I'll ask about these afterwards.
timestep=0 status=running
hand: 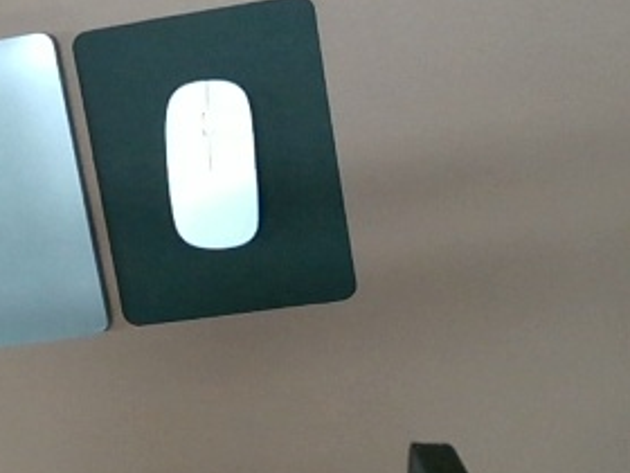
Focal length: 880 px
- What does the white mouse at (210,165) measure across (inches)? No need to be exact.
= 2
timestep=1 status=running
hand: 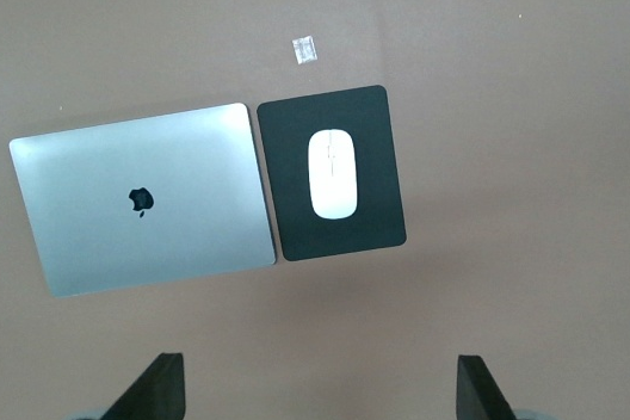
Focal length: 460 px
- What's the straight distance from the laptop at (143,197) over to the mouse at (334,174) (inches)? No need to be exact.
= 10
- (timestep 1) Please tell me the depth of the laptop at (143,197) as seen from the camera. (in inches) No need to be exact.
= 23
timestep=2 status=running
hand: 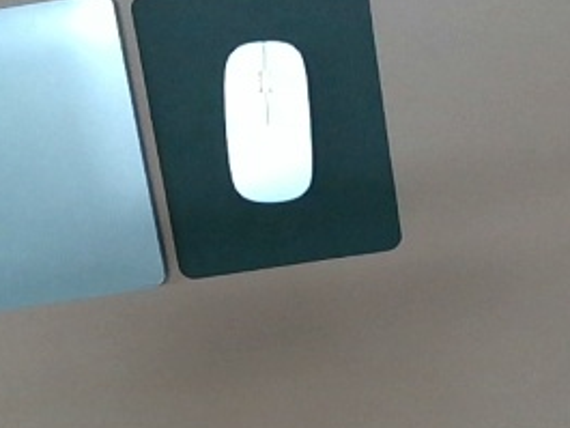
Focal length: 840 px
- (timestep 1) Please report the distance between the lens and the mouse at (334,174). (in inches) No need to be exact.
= 23
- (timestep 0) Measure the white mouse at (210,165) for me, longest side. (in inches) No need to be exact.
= 4
